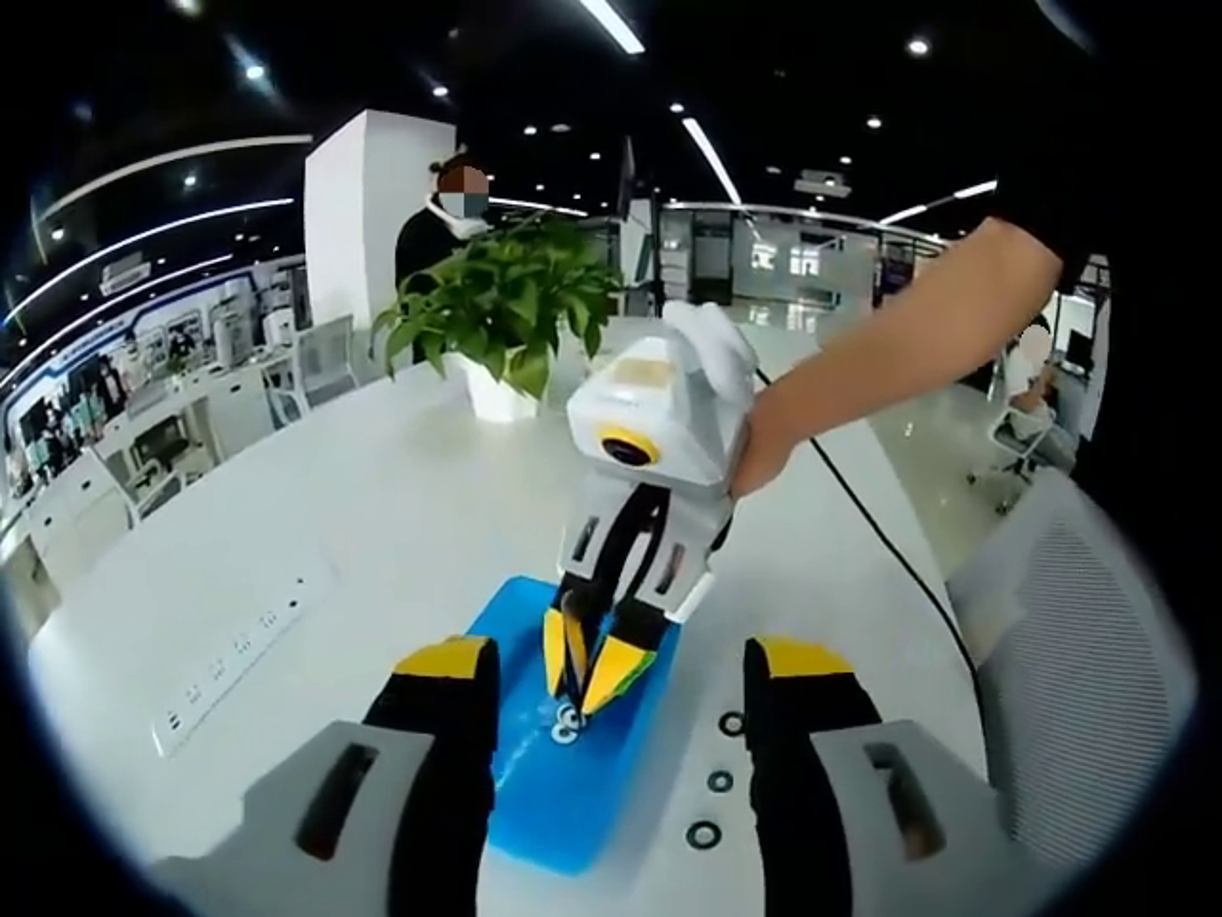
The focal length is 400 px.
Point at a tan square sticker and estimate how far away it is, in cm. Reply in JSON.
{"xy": [652, 373], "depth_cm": 16.1}
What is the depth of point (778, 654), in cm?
9.1
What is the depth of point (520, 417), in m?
0.662
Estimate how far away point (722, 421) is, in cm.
17.3
